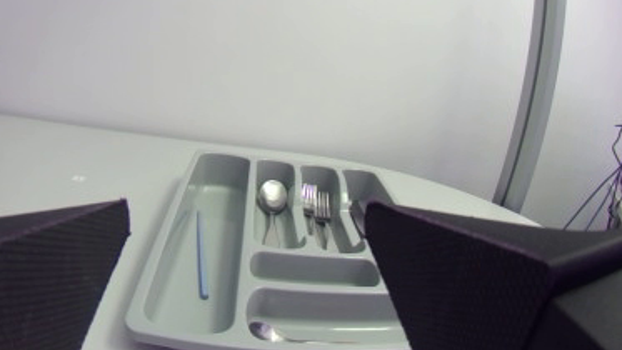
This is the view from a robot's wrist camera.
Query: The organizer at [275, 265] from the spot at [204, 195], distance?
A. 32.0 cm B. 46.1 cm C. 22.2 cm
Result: C. 22.2 cm
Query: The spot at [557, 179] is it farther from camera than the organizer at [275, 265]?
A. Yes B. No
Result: A. Yes
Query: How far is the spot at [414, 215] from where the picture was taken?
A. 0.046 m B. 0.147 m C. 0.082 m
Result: C. 0.082 m
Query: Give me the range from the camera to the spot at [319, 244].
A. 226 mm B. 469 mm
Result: B. 469 mm
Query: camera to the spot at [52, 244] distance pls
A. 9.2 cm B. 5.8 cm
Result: B. 5.8 cm
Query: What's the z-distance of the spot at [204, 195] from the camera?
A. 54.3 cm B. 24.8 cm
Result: A. 54.3 cm
